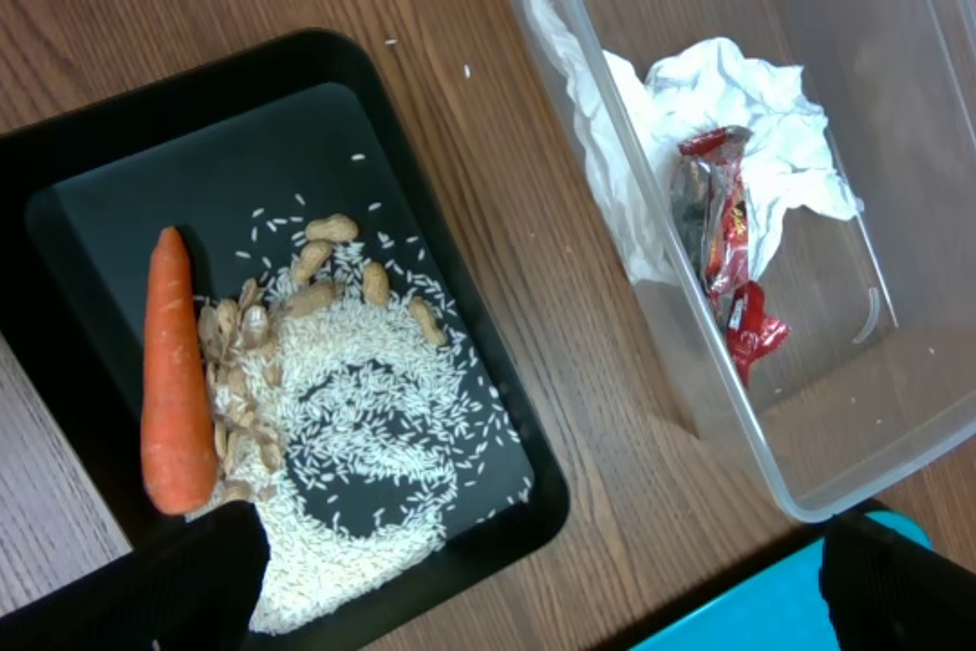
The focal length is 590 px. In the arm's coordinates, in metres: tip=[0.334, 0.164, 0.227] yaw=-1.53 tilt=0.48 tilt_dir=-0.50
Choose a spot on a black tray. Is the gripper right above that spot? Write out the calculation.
Black tray: at (64, 304)
Spot straight below the gripper: (435, 370)
Error right in the picture ≈ -0.174 m
Error up in the picture ≈ 0.035 m
Picture right, in the arm's axes = (cos(yaw), sin(yaw)) = (cos(-1.53), sin(-1.53)) = (0.041, -0.999)
Picture up, in the arm's axes = (-sin(yaw), cos(yaw)) = (0.999, 0.041)
Move = error right · picture right + error up · picture up = -0.174 · (0.041, -0.999) + 0.035 · (0.999, 0.041) = (0.028, 0.175) m
Goal = tip + move = (0.334, 0.164) + (0.028, 0.175) = (0.362, 0.339) m
Distance to move = √(0.028² + 0.175²) = 0.177 m
Lined up (within 0.02 m)? 0.177 ≥ 0.02, so no
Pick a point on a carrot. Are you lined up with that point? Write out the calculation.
Carrot: at (179, 462)
Spot straight below the gripper: (435, 370)
Error right in the picture ≈ -0.119 m
Error up in the picture ≈ -0.037 m
Picture right, in the arm's axes = (cos(yaw), sin(yaw)) = (cos(-1.53), sin(-1.53)) = (0.041, -0.999)
Picture up, in the arm's axes = (-sin(yaw), cos(yaw)) = (0.999, 0.041)
Move = error right · picture right + error up · picture up = -0.119 · (0.041, -0.999) + (-0.037) · (0.999, 0.041) = (-0.042, 0.117) m
Goal = tip + move = (0.334, 0.164) + (-0.042, 0.117) = (0.292, 0.281) m
Distance to move = √((-0.042)² + 0.117²) = 0.124 m
Lined up (within 0.02 m)? 0.124 ≥ 0.02, so no
